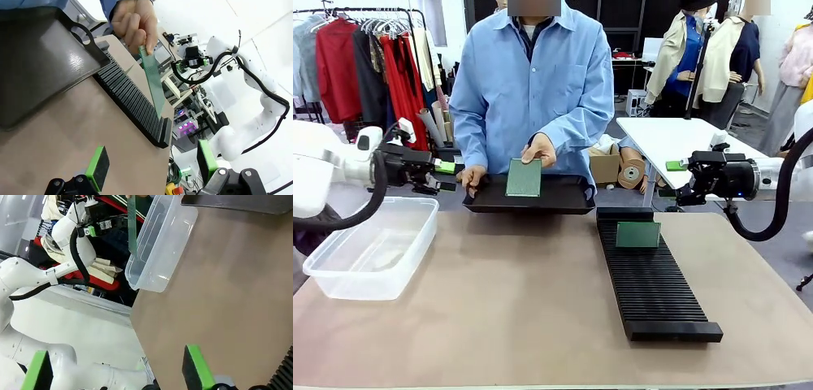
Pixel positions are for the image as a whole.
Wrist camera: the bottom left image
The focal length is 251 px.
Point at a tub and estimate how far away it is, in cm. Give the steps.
Location: (161, 242)
Edges: (141, 289), (180, 196)
Span in pixels = √((180 − 141)² + (289 − 196)²) = 101 px
Physical span ≈ 29.6 cm
Depth = focal length × physical span ÷ span in pixels = 251 × 29.6 ÷ 101 = 73.6 cm
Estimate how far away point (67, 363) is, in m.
0.905
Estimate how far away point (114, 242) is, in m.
1.945
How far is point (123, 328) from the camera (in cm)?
208.6
